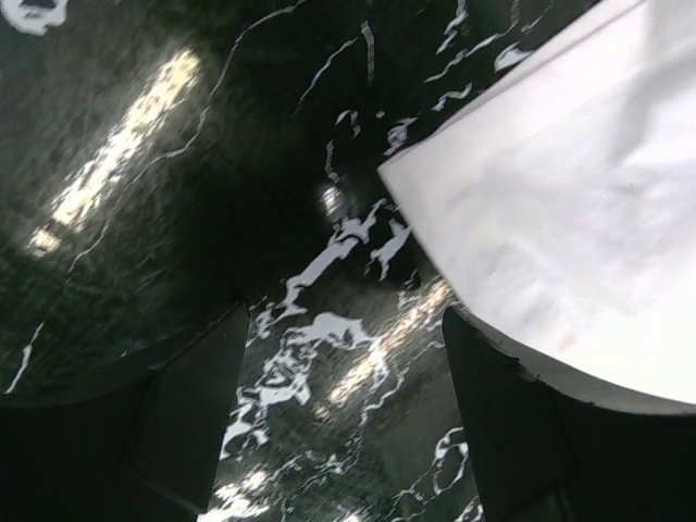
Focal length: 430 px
Input: In terms of distance from the camera, does pixel (x=445, y=475) exceed pixel (x=591, y=439)?
Output: yes
Input: In terms of distance from the camera, does pixel (x=400, y=250) exceed pixel (x=289, y=81)?
Output: yes
Input: In terms of distance from the camera, does pixel (x=525, y=485) exceed pixel (x=261, y=496)?
Output: no
Input: Depth reading at pixel (x=367, y=505)? Measure in centimeters. Just the number.
Output: 20.2
Input: How distant is pixel (x=261, y=496) from pixel (x=445, y=475)? Measure in centimeters. Just the number.
Output: 8.8
Input: Find the real distance, not the image one, between pixel (x=367, y=505) and pixel (x=400, y=250). Measure in centimeters. Just the number.
Output: 13.0
Input: distance pixel (x=591, y=439) and pixel (x=525, y=485)
Measure in centimeters. Just the number.
Output: 2.9
